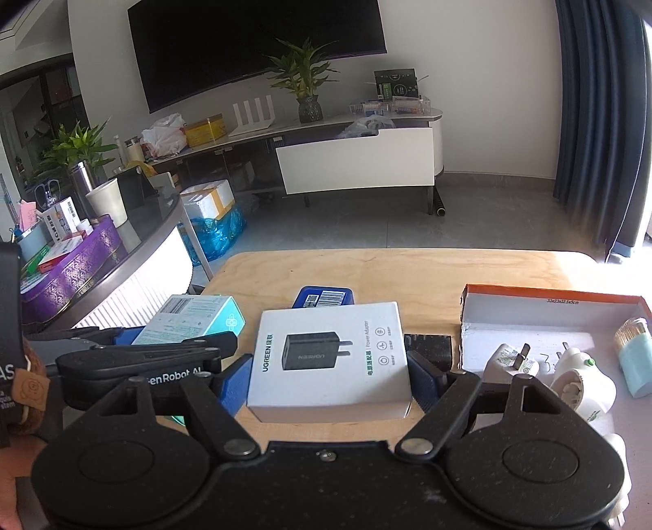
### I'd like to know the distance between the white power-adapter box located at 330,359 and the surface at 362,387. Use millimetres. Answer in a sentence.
Between the white power-adapter box located at 330,359 and the surface at 362,387, the distance is 18 mm.

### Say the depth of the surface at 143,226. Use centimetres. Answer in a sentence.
Looking through the camera, the surface at 143,226 is about 51.9 cm away.

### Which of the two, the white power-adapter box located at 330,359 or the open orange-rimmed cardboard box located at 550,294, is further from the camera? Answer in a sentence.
As for the white power-adapter box located at 330,359 and the open orange-rimmed cardboard box located at 550,294, the farther away is the open orange-rimmed cardboard box.

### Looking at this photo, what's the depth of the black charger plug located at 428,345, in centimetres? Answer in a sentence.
The z-distance from the camera to the black charger plug located at 428,345 is 24.7 cm.

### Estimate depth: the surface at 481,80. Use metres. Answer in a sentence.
From the viewpoint of this photo, the surface at 481,80 is 1.024 m away.

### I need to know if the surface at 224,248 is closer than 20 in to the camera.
No

